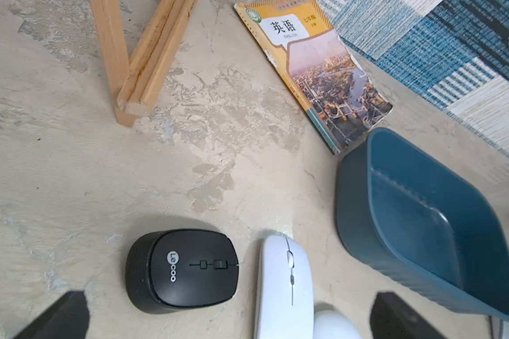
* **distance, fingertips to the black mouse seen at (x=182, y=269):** 14.7 cm
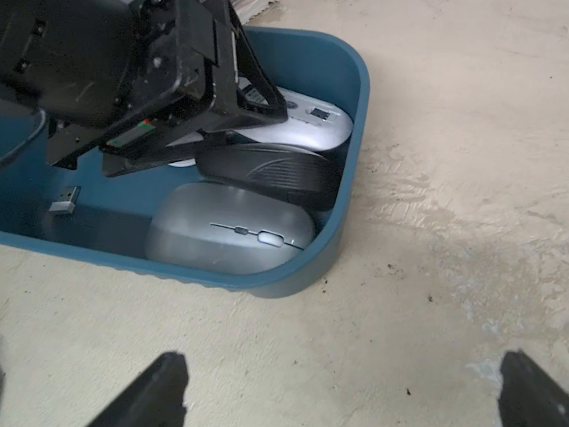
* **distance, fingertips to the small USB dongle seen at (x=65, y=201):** 27.6 cm
